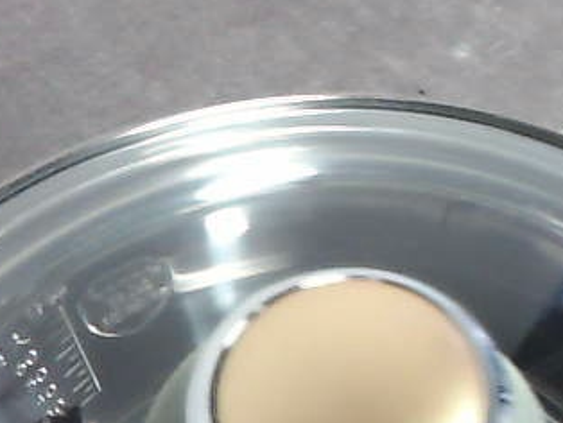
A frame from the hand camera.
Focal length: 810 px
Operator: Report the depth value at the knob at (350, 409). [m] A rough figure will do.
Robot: 0.12 meters
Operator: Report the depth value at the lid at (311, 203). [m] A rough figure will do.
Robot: 0.23 meters
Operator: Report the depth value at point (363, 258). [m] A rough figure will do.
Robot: 0.24 meters
